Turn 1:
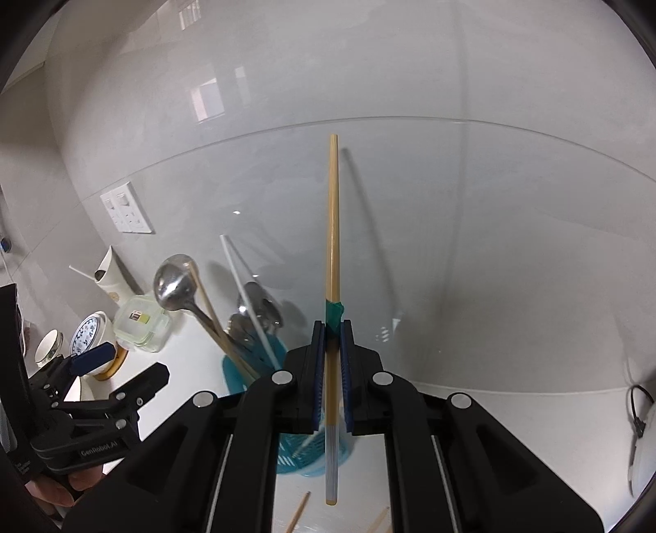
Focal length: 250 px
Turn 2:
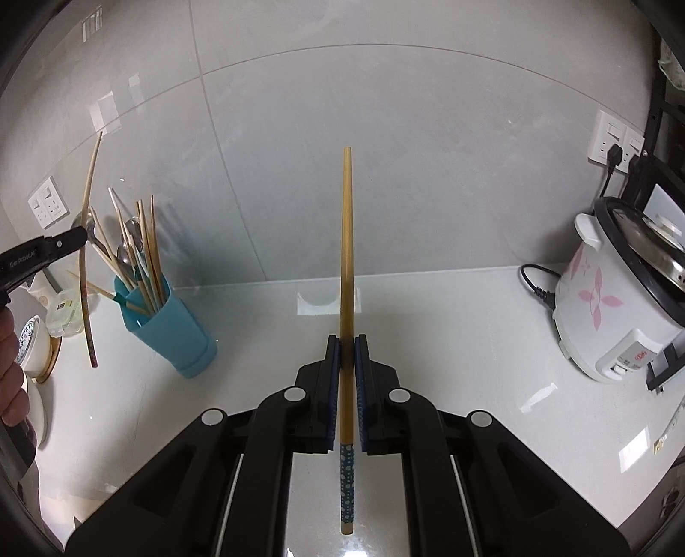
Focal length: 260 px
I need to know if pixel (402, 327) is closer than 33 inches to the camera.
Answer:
yes
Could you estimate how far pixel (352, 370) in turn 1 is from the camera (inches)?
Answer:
3.4 inches
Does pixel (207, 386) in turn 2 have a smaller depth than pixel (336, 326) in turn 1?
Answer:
no
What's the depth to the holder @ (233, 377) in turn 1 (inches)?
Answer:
10.2 inches
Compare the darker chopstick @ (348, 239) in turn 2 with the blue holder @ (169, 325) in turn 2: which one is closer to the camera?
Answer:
the darker chopstick
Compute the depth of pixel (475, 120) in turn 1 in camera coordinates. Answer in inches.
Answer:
4.1 inches
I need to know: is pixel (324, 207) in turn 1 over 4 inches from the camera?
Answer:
yes
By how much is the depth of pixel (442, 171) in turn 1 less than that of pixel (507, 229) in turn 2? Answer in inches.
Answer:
9.1 inches
